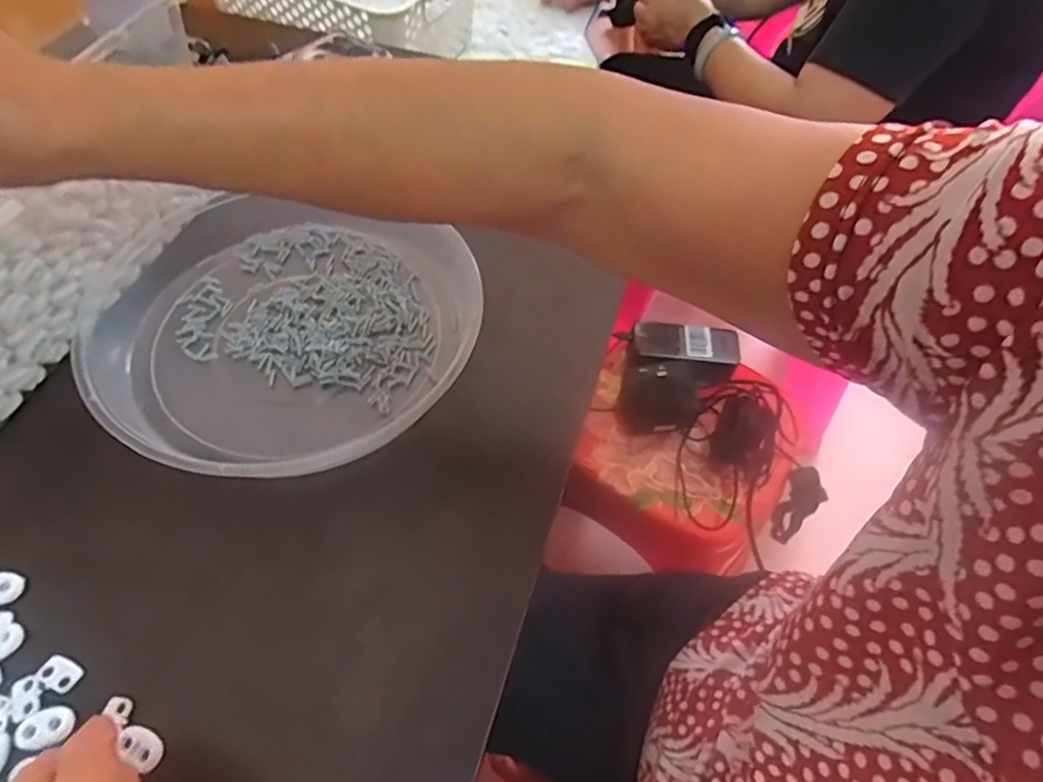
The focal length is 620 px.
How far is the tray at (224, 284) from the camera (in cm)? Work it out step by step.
Edges: (74, 341), (476, 341)
Physical size ≈ 25.5 cm
Size in the image = 476 - 74 = 402 px
Depth = focal length × physical size / size in the image = 620 × 25.5 / 402 = 39.3 cm
